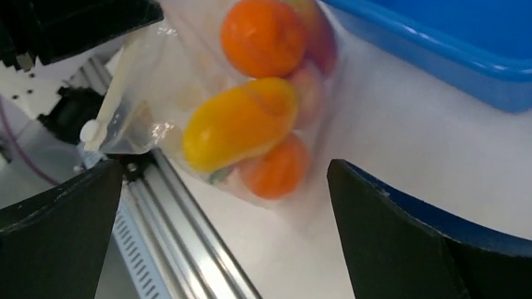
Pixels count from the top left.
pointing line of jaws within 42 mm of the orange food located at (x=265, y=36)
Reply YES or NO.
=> NO
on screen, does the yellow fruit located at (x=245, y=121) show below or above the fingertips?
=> above
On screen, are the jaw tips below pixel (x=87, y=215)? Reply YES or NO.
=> NO
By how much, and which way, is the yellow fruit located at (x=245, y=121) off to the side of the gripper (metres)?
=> 0.014 m right
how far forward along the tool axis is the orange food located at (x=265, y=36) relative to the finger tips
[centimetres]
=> 16.8 cm
